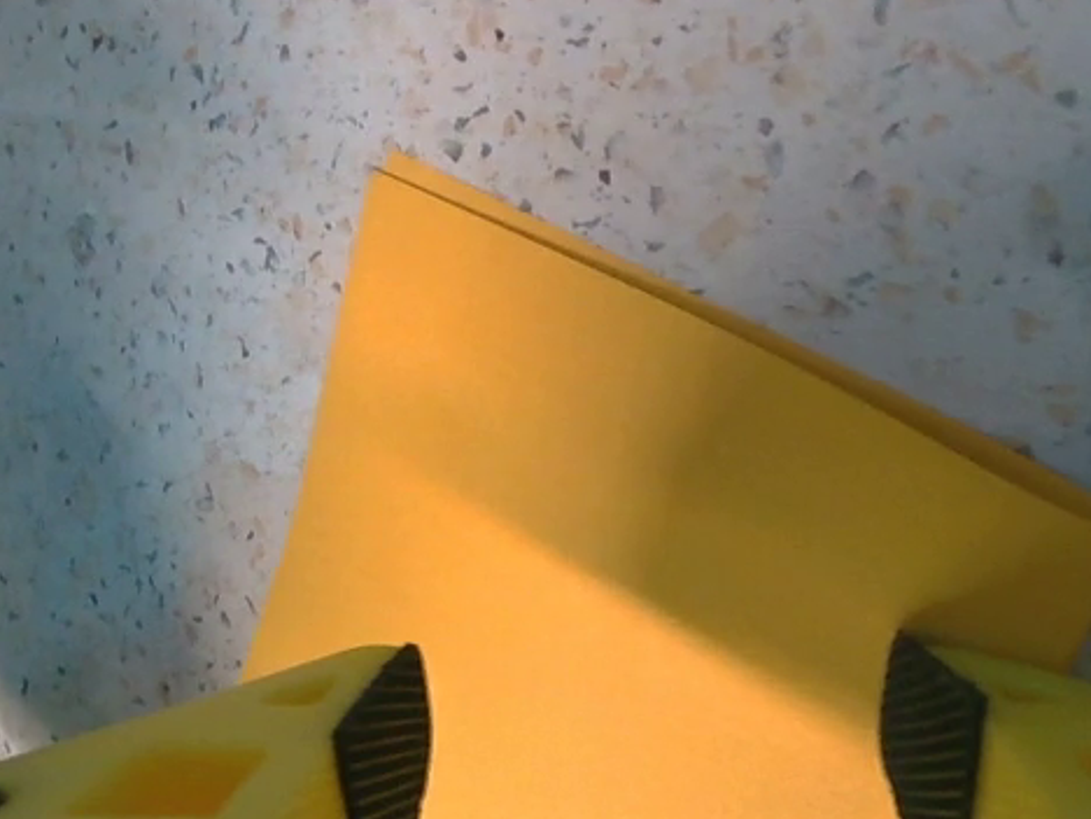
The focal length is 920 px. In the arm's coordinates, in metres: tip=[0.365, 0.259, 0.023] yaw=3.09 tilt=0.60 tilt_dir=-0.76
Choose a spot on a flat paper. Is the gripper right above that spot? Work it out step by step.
Flat paper: pixel (644, 458)
Spot straight below the gripper: (707, 650)
Gap right in the picture ≈ -0.007 m
Gap up in the picture ≈ 0.022 m
Picture right, in the arm's axes = (cos(yaw), sin(yaw)) = (cos(3.09), sin(3.09)) = (-0.999, 0.052)
Picture up, in the arm's axes = (-sin(yaw), cos(yaw)) = (-0.052, -0.999)
Move = gap right × picture right + gap up × picture up = -0.007 × (-0.999, 0.052) + 0.022 × (-0.052, -0.999) = (0.006, -0.022) m
New position = tip + move = (0.365, 0.259) + (0.006, -0.022) = (0.371, 0.237) m
Length of the move = √(0.006² + (-0.022)²) = 0.023 m
Lined up (within 0.02 m)? 0.023 ≥ 0.02, so no
